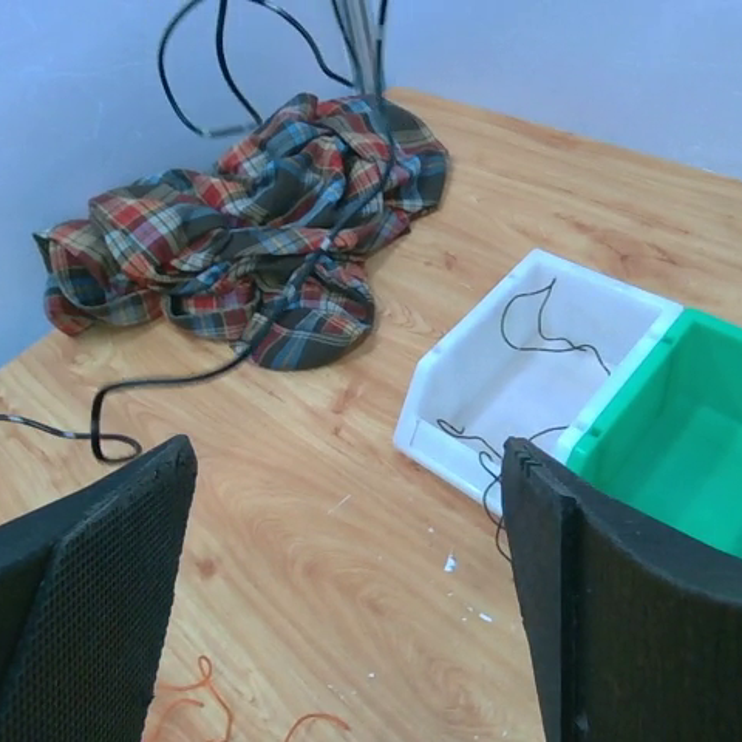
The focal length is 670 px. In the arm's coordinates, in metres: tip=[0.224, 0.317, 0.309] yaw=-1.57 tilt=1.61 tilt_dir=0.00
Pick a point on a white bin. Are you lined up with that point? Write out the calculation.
White bin: at (455, 394)
Where the gripper would land if lowered vertically: below the image
Gap right in the image ~ 0.019 m
Gap up in the image ~ 0.230 m
Image right, in the arm's axes = (cos(yaw), sin(yaw)) = (cos(-1.57), sin(-1.57)) = (0.001, -1.000)
Image up, in the arm's axes = (-sin(yaw), cos(yaw)) = (1.000, 0.001)
Move = gap right * image right + gap up * image up = 0.019 * (0.001, -1.000) + 0.230 * (1.000, 0.001) = (0.230, -0.019) m
Target = tip + move = (0.224, 0.317) + (0.230, -0.019) = (0.454, 0.298) m
Distance to move = sqrt(0.230**2 + (-0.019)**2) = 0.231 m
Lined up (within 0.02 m)? 0.231 >= 0.02, so no
